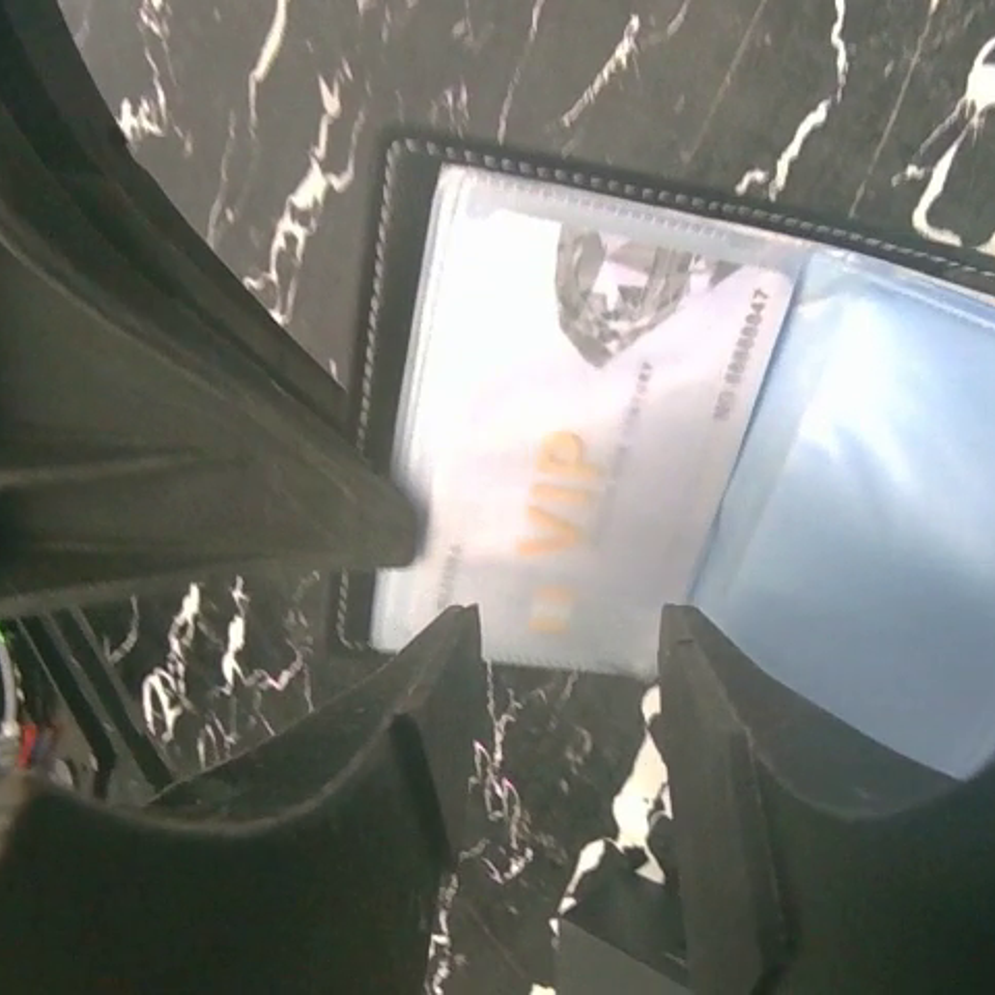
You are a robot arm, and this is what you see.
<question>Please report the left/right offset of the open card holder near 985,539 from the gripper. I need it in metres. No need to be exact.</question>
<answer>Roughly 0.07 metres right.</answer>
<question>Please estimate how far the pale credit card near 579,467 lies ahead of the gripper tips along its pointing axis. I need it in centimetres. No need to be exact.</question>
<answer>3 centimetres in the pointing direction.</answer>
